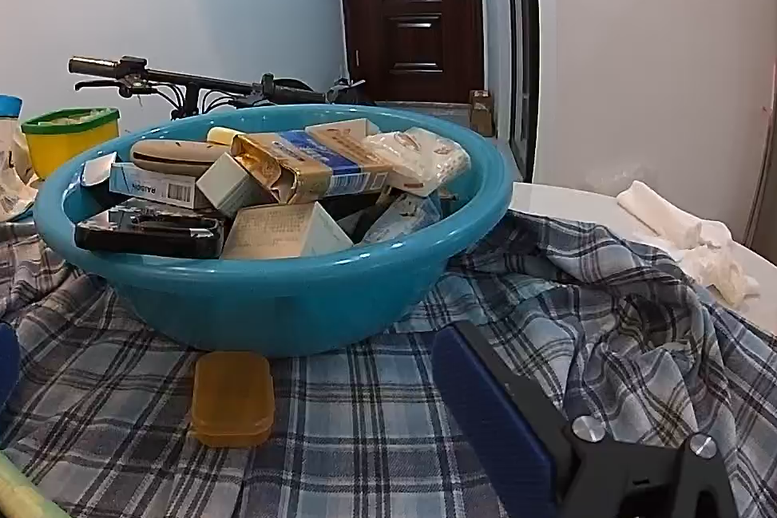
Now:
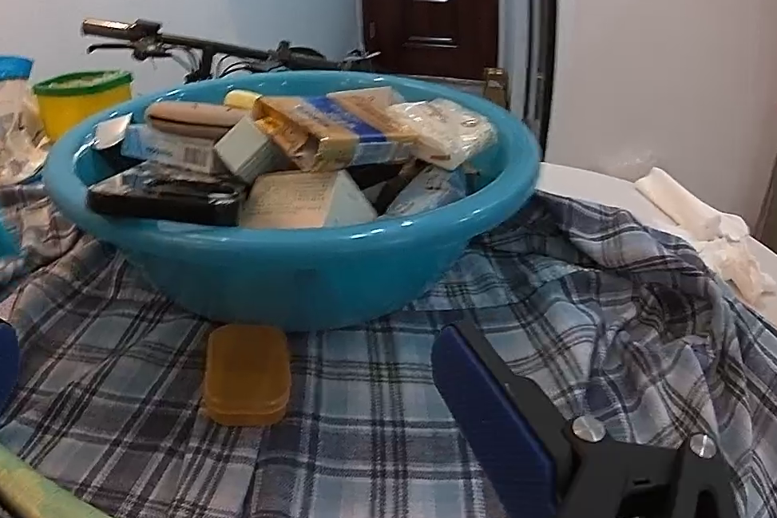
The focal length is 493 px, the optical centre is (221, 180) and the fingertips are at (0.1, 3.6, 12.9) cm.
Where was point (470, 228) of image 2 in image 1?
[446, 251]
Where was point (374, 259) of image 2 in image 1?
[354, 285]
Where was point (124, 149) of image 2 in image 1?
[111, 186]
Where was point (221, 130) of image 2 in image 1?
[202, 166]
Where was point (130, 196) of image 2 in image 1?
[117, 232]
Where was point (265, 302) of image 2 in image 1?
[248, 330]
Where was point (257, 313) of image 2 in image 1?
[241, 340]
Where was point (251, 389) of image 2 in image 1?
[237, 413]
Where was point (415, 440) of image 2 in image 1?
[397, 456]
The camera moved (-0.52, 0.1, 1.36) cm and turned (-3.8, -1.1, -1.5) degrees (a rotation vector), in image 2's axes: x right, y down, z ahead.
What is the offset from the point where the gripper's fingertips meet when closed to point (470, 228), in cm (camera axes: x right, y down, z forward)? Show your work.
Match in image 1: (446, 251)
Lens distortion: too large to triangulate
Estimated depth ≈ 20.2 cm
Right of the camera ≈ 11.3 cm
Down from the camera ≈ 2.2 cm
From the fingertips = (right, down, depth) - fingertips = (11.3, 2.2, 20.2) - (0.1, 3.6, 12.9) = (11.2, -1.4, 7.3) cm
Between the fingers? no
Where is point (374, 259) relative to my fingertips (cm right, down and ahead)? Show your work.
Match in image 1: (354, 285)
Lens distortion: too large to triangulate
Estimated depth ≈ 19.7 cm
Right of the camera ≈ 6.4 cm
Down from the camera ≈ 3.3 cm
From the fingertips = (right, down, depth) - fingertips = (6.4, 3.3, 19.7) - (0.1, 3.6, 12.9) = (6.3, -0.3, 6.8) cm
Between the fingers? no
